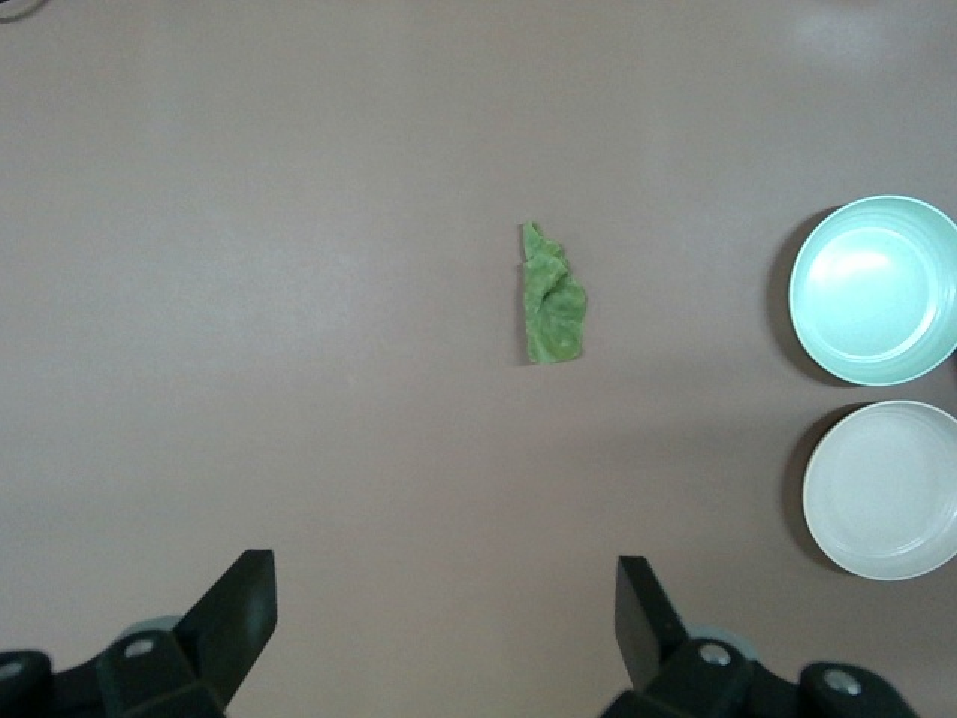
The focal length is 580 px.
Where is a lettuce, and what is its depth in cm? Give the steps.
Position in the image: (552, 293)
Edge pixels: (554, 241), (554, 362)
Span in the image = 362 - 241 = 121 px
True span ≈ 12.7 cm
Distance = focal length × true span / span in the image = 580 × 12.7 / 121 = 60.9 cm
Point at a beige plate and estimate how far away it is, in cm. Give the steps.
Position in the image: (885, 488)
Edge pixels: (879, 403), (879, 579)
Span in the image = 579 - 403 = 176 px
True span ≈ 19.4 cm
Distance = focal length × true span / span in the image = 580 × 19.4 / 176 = 63.9 cm
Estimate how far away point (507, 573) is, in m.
0.645
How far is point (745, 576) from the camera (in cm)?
64.8
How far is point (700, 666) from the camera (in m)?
0.102
